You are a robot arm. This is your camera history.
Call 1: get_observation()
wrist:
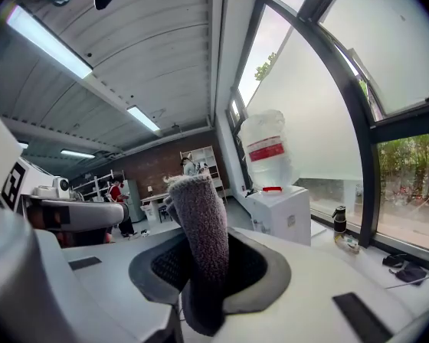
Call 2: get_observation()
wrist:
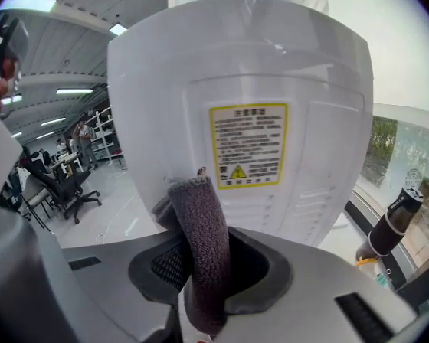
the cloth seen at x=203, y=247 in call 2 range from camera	0.07 m
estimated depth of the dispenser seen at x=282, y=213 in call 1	0.54 m
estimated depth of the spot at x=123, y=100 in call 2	0.08 m
